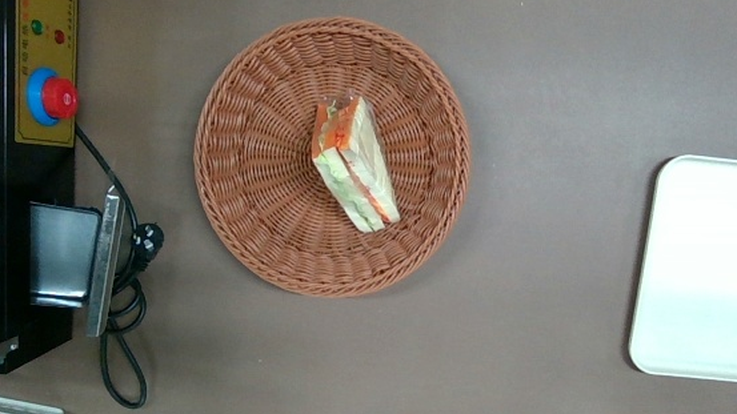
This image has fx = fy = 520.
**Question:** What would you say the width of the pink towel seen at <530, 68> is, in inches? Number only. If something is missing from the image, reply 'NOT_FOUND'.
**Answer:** NOT_FOUND

**Question:** Find the flat cream-beige tray. Give the pixel, then the depth in inches. If something is missing from the image, reply 'NOT_FOUND'.
**Answer:** <723, 270>, 24.1 inches

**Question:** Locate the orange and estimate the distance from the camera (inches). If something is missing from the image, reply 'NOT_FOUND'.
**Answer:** NOT_FOUND

**Question:** Do you have the round reddish-brown wicker basket in sight? True or false?
**Answer:** true

